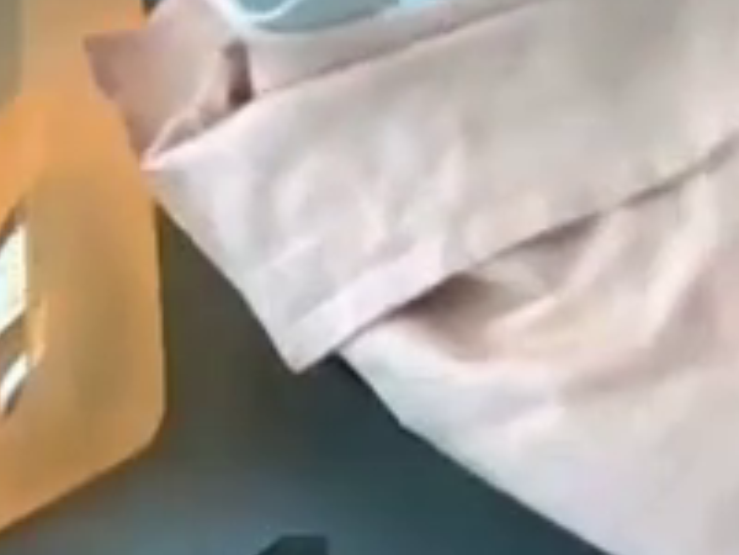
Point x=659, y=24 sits 0.34 m from the camera.
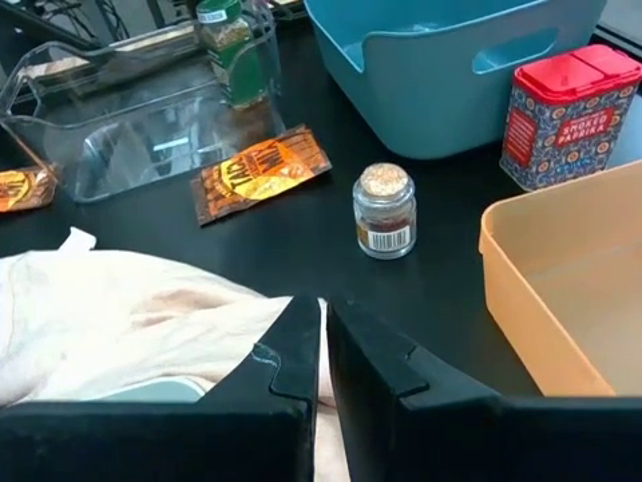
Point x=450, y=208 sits 0.34 m from the camera.
